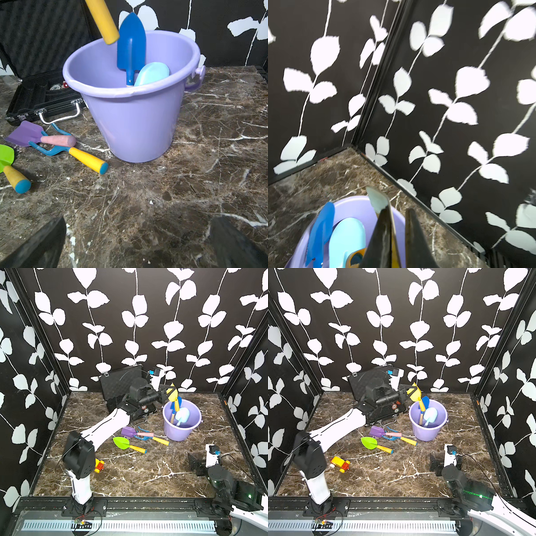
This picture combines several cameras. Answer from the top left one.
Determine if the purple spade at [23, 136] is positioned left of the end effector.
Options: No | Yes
Yes
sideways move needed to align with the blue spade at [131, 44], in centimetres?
1.2 cm to the left
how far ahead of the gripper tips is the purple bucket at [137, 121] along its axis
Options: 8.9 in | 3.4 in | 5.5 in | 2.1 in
5.5 in
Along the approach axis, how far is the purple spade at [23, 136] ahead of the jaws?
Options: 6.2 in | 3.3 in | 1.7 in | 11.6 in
11.6 in
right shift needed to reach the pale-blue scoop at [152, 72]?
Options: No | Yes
Yes
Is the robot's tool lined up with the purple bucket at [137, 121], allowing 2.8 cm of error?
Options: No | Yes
Yes
